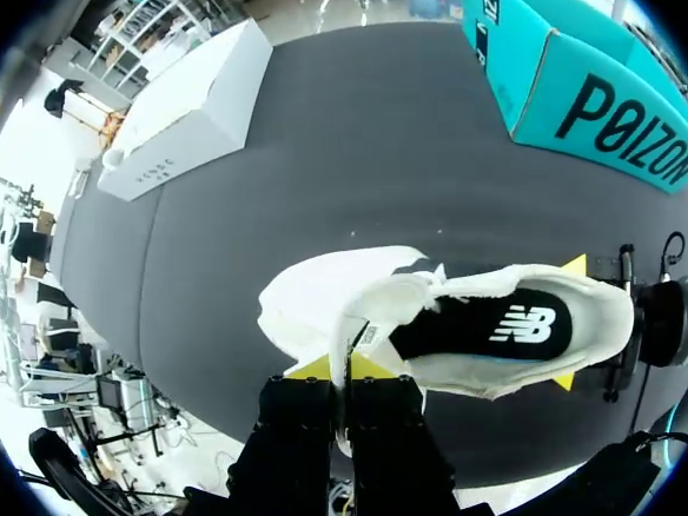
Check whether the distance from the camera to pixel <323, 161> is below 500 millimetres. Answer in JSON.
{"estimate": true}
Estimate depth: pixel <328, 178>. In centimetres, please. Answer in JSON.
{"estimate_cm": 26.4}
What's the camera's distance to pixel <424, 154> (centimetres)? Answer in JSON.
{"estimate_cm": 24.0}
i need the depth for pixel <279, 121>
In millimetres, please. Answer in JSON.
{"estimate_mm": 305}
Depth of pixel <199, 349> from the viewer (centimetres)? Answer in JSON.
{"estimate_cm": 27.4}
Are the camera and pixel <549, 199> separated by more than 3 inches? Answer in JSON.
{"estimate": true}
